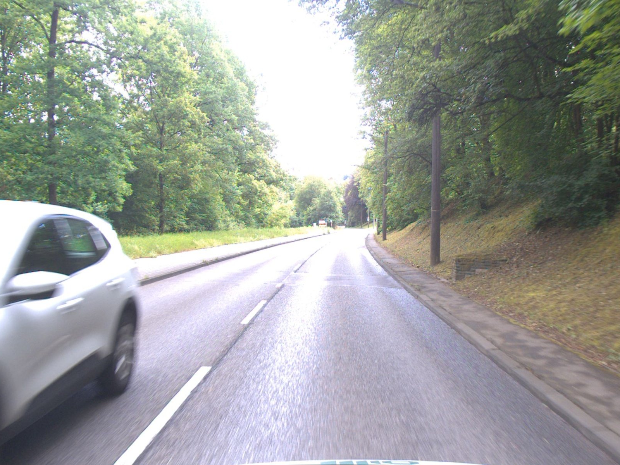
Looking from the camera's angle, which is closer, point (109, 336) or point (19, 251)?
point (109, 336)

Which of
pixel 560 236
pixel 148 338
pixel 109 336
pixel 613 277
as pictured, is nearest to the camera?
pixel 109 336

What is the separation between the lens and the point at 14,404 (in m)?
3.69

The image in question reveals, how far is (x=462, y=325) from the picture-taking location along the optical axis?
30.6ft

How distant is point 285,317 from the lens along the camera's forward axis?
35.2 feet

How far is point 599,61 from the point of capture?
8.37 meters

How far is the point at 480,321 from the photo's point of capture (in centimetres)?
964

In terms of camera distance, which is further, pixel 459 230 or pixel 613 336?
pixel 459 230

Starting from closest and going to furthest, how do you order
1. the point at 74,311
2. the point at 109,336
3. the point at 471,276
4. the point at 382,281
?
the point at 74,311
the point at 109,336
the point at 471,276
the point at 382,281

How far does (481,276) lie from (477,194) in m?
12.4

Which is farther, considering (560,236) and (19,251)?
(560,236)

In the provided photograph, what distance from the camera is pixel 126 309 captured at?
226 inches

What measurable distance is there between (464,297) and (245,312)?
4.71 meters

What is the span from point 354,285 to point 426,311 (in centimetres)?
537

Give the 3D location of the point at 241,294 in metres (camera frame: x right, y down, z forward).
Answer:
(-1.54, 1.32, 14.13)

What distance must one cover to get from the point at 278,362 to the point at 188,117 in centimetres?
3895

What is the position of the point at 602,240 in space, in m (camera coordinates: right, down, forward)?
(5.71, 0.14, 12.01)

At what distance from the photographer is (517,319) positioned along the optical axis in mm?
9774

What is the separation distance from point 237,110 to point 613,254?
5927 cm

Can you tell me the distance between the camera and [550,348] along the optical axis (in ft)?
24.4

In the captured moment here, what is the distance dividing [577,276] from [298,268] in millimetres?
12539

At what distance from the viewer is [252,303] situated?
12.5 metres

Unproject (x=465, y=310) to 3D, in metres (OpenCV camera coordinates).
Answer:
(2.70, 1.30, 10.77)
